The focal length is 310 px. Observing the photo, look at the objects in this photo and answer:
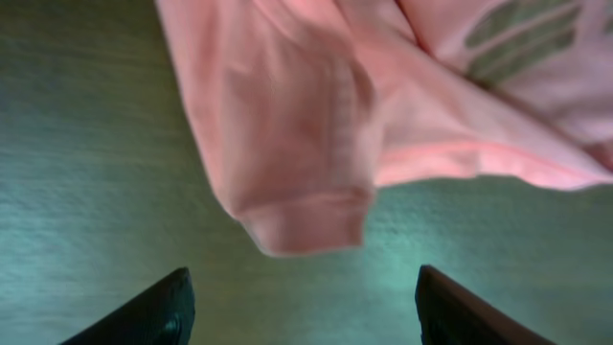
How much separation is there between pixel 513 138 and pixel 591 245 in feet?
0.378

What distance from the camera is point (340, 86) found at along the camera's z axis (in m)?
0.130

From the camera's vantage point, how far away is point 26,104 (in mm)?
119

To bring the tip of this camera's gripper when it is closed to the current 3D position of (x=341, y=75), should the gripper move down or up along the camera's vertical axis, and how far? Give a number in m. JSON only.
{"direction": "up", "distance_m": 0.075}

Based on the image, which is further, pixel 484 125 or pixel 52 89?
pixel 484 125

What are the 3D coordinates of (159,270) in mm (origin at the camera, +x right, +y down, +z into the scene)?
(-74, 49, 155)

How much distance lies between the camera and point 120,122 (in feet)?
0.417

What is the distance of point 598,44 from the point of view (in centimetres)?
15.1

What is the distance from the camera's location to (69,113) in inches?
4.83

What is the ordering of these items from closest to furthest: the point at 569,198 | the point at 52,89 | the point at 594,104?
the point at 52,89
the point at 594,104
the point at 569,198

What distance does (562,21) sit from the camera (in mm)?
143

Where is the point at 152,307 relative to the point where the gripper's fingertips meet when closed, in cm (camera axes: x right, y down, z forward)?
(-3.5, -0.3, -2.4)

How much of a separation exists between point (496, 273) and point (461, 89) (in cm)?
12.8

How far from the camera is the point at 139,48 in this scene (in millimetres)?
119

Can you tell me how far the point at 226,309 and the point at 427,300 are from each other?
0.398 feet

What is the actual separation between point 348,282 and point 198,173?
0.103 meters

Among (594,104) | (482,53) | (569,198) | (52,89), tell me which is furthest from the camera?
(569,198)

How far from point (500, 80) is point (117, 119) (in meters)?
0.174

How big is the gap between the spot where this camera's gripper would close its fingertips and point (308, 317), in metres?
0.103

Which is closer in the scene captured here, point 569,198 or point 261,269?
point 261,269

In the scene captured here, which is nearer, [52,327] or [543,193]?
[52,327]

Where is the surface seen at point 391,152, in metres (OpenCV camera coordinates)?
(0.041, -0.010, 0.151)

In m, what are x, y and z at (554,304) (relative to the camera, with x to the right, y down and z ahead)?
(0.177, 0.094, 0.220)

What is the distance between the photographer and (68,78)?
118 millimetres

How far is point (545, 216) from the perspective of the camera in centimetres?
18.8

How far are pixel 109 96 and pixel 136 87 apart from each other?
11 millimetres

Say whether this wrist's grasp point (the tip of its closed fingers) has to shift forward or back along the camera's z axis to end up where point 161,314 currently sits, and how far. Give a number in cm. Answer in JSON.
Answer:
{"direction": "back", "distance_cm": 2.0}
